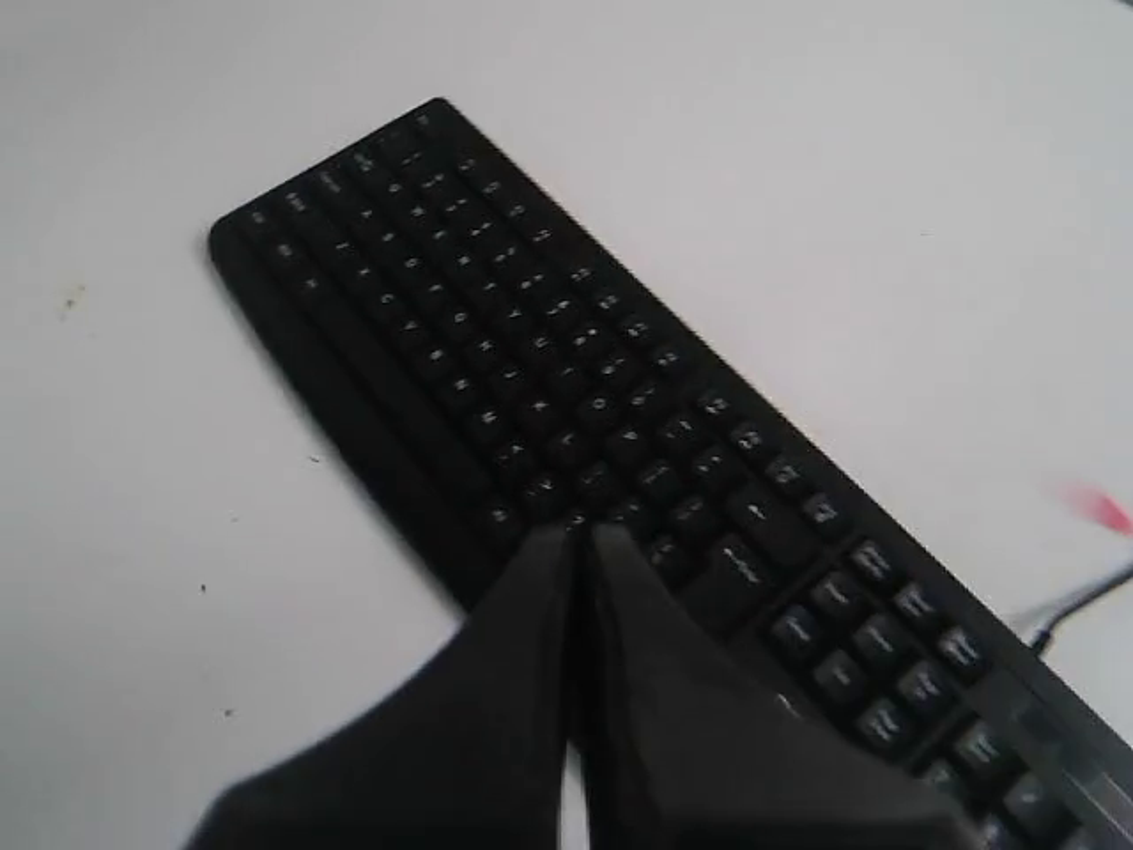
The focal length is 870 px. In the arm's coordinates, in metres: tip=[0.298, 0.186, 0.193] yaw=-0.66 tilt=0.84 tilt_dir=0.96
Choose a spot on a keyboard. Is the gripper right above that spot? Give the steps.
Keyboard: pixel (505, 388)
Spot straight below the gripper: (585, 767)
Error right in the picture ≈ -0.033 m
Error up in the picture ≈ 0.139 m
Picture right, in the arm's axes = (cos(yaw), sin(yaw)) = (cos(-0.66), sin(-0.66)) = (0.790, -0.613)
Picture up, in the arm's axes = (-sin(yaw), cos(yaw)) = (0.613, 0.790)
Move = error right × picture right + error up × picture up = -0.033 × (0.790, -0.613) + 0.139 × (0.613, 0.790) = (0.059, 0.130) m
Target = tip + move = (0.298, 0.186) + (0.059, 0.130) = (0.357, 0.316) m
Length of the move = √(0.059² + 0.130²) = 0.143 m
Lined up (within 0.02 m)? 0.143 ≥ 0.02, so no
